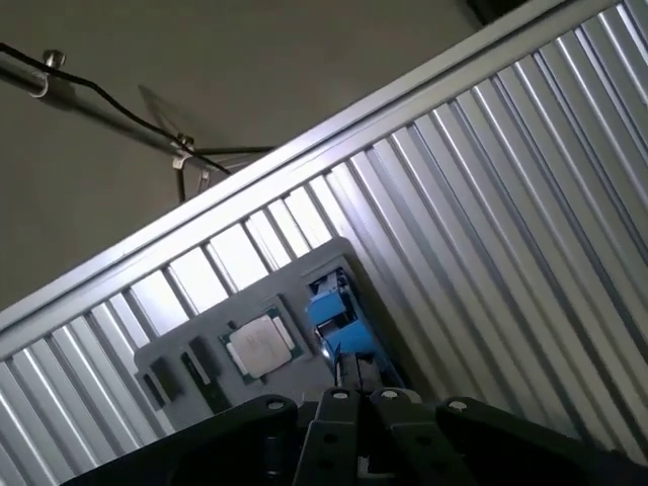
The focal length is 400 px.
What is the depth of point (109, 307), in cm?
33.9
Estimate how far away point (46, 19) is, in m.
1.122
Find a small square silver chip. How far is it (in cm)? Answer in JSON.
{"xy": [260, 338], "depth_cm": 31.6}
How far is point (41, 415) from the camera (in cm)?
34.1
